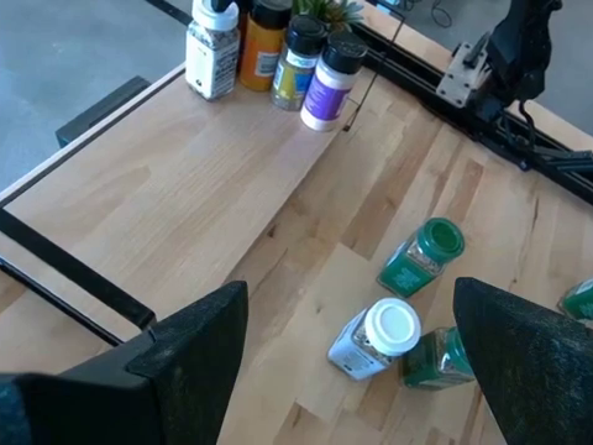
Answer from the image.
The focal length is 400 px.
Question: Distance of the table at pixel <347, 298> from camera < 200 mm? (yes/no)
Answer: No

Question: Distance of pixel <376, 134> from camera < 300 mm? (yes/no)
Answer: No

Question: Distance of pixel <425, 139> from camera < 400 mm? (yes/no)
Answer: No

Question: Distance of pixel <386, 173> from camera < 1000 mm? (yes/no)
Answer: Yes

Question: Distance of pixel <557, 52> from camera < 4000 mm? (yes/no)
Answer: Yes

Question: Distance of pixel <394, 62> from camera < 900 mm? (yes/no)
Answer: Yes

